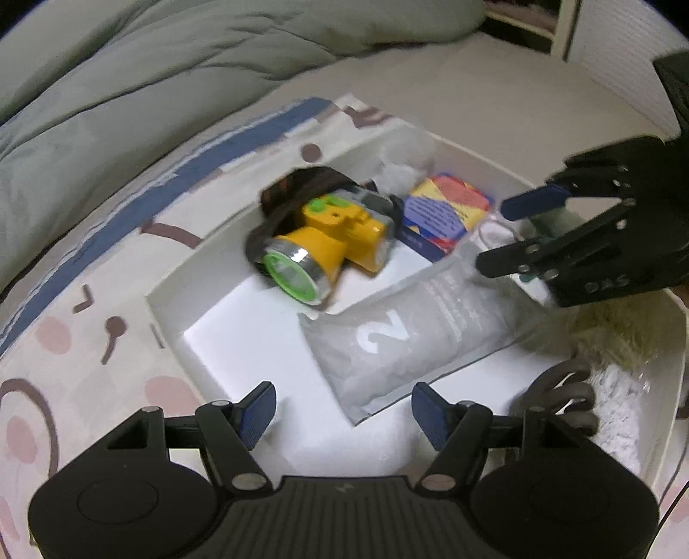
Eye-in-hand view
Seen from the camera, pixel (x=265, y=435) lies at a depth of 17.9cm.
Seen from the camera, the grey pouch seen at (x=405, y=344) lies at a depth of 18.4cm.
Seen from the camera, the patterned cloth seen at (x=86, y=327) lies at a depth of 19.7cm.
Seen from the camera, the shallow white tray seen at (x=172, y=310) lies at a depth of 19.5cm.
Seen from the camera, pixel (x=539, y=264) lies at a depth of 14.1cm.
